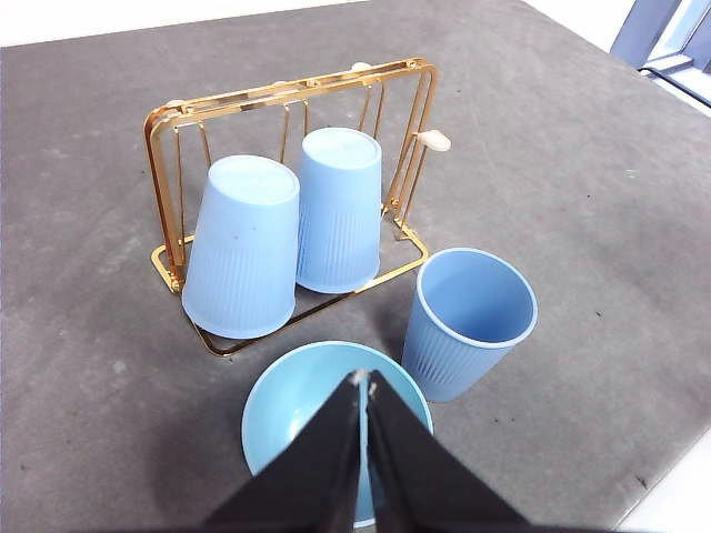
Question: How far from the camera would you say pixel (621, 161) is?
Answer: 68.7 cm

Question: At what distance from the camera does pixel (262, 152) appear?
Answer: 56.9 cm

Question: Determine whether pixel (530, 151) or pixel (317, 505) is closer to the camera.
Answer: pixel (317, 505)

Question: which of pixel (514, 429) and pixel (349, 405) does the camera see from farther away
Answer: pixel (514, 429)

